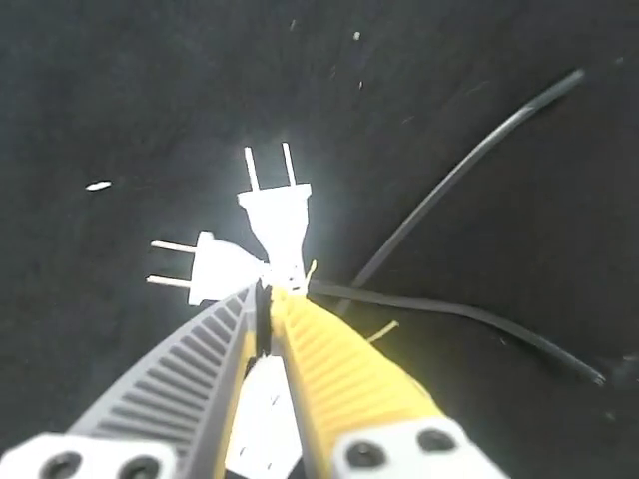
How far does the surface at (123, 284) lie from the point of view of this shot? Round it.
15 cm.
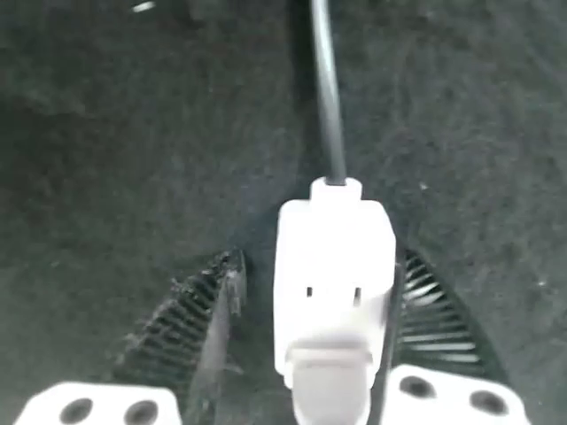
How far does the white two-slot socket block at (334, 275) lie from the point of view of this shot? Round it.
9 cm.
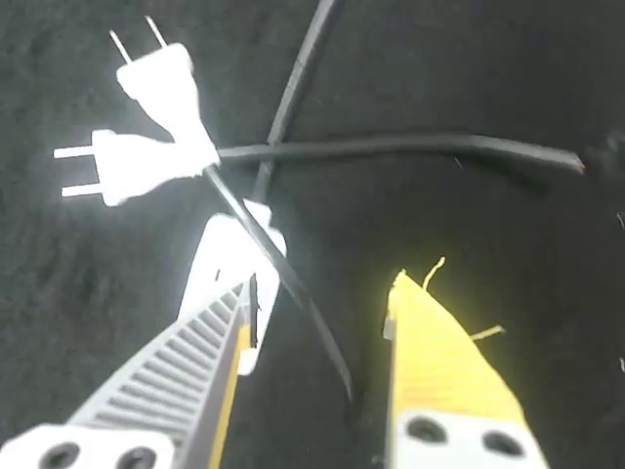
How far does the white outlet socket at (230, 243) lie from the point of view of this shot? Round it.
14 cm.
